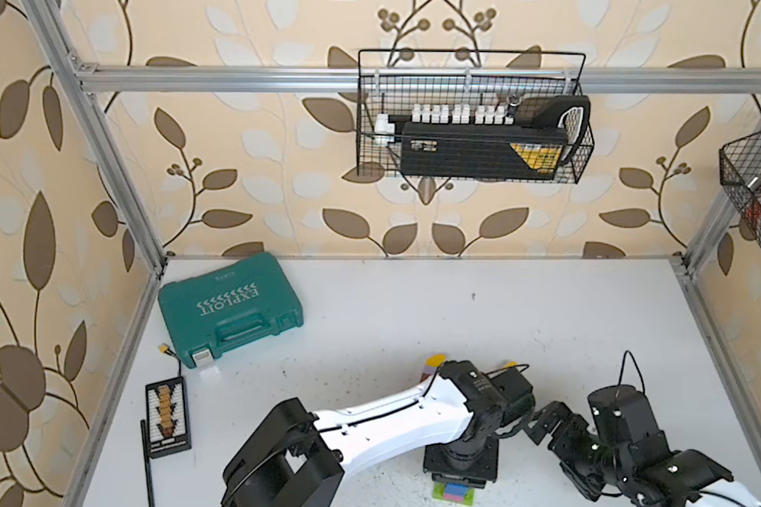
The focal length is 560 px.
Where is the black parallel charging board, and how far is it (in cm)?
(172, 417), 97.2 cm
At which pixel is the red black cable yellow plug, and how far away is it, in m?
(180, 374), 1.033 m
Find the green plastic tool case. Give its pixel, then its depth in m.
(214, 315), 1.073 m
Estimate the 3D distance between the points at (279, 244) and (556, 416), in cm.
72.8
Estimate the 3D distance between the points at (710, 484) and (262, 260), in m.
0.891
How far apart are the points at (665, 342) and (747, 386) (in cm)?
17.5
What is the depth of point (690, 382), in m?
1.032
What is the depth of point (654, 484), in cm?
59.9
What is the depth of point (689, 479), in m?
0.588
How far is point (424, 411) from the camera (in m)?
0.586
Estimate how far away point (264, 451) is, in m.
0.522
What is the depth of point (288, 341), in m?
1.101
